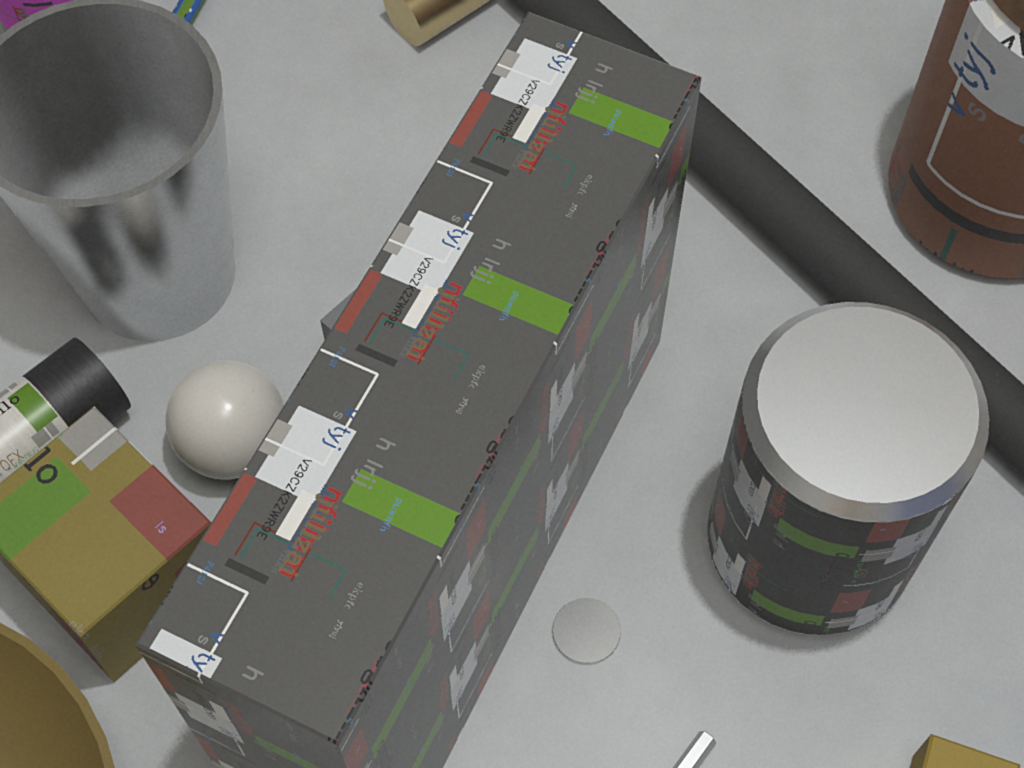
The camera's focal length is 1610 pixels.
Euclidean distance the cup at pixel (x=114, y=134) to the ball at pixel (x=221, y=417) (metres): 0.12
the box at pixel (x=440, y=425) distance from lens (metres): 0.42
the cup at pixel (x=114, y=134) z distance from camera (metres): 0.60
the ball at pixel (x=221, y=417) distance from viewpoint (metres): 0.56
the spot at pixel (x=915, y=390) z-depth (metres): 0.48
